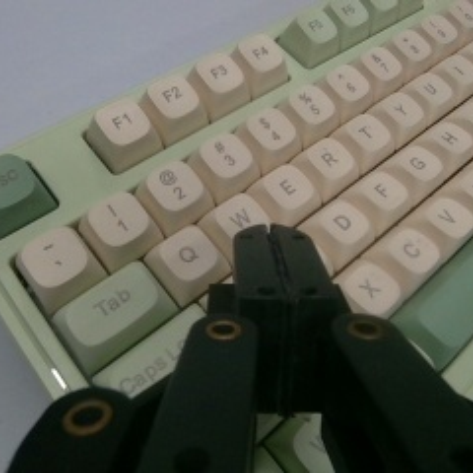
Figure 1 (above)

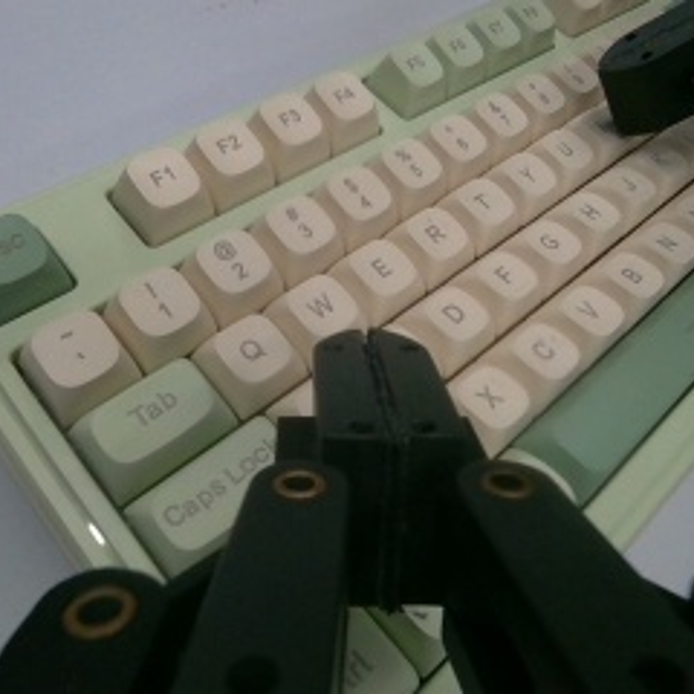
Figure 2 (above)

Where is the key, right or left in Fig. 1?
left
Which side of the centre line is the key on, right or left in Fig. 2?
left
